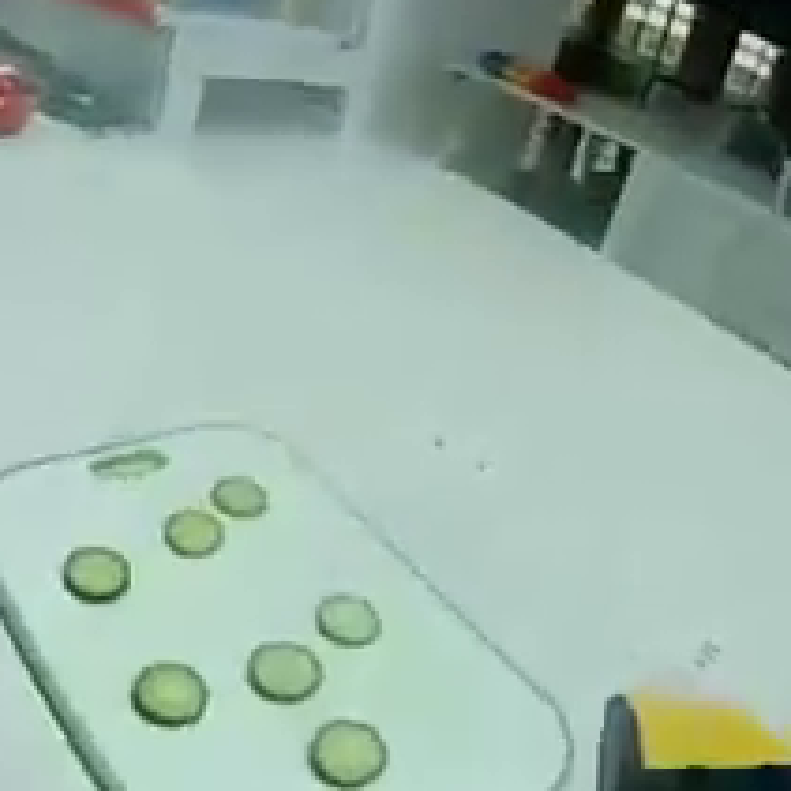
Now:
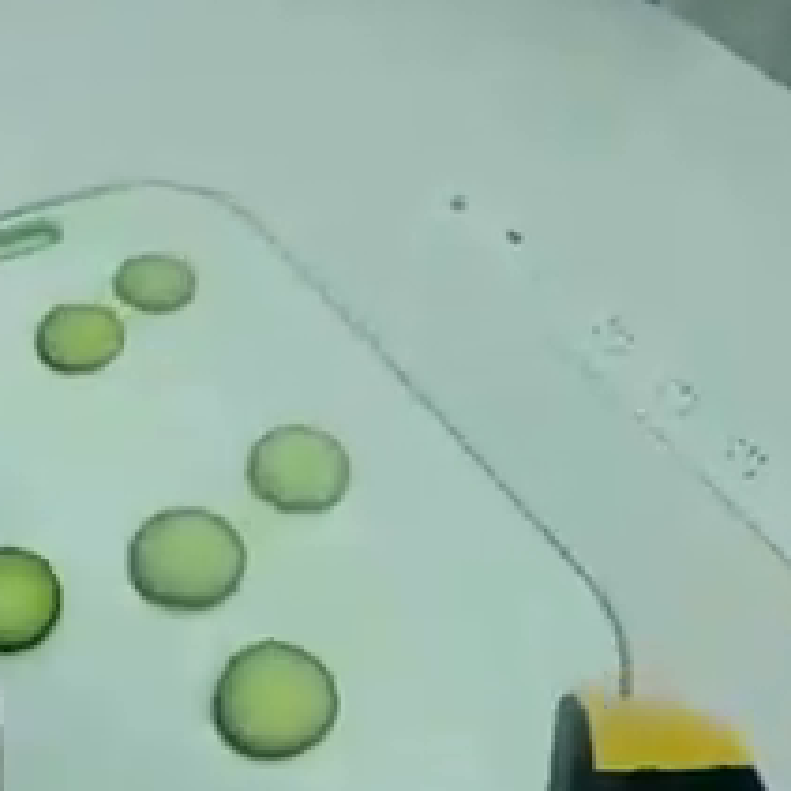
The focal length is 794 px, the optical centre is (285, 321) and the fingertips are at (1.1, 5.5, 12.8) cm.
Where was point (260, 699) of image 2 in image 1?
[338, 752]
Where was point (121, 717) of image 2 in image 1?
[251, 762]
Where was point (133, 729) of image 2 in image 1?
[258, 769]
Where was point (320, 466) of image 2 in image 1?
[362, 619]
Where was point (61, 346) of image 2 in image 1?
[182, 538]
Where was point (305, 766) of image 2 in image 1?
out of view
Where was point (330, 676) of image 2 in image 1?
[381, 740]
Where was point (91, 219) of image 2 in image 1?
[187, 450]
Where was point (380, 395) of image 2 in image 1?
[396, 576]
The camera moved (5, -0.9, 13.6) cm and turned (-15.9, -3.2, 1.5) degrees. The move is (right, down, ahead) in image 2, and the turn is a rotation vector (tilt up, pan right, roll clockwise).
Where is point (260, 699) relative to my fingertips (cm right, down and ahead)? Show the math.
Same point in image 1: (338, 752)
Lens distortion: too large to triangulate
Depth by eye ≈ 19.0 cm
Right of the camera ≈ -0.6 cm
Down from the camera ≈ 9.9 cm
From the fingertips = (right, down, depth) - fingertips = (-0.6, 9.9, 19.0) - (1.1, 5.5, 12.8) = (-1.7, 4.4, 6.2) cm
Is that point where the fingertips would close? no
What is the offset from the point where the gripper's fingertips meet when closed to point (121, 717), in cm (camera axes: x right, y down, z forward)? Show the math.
Same point in image 1: (251, 762)
Lens distortion: too large to triangulate
Depth by eye ≈ 18.3 cm
Right of the camera ≈ -4.2 cm
Down from the camera ≈ 10.2 cm
From the fingertips = (right, down, depth) - fingertips = (-4.2, 10.2, 18.3) - (1.1, 5.5, 12.8) = (-5.3, 4.7, 5.5) cm
Is that point where the fingertips would close? no
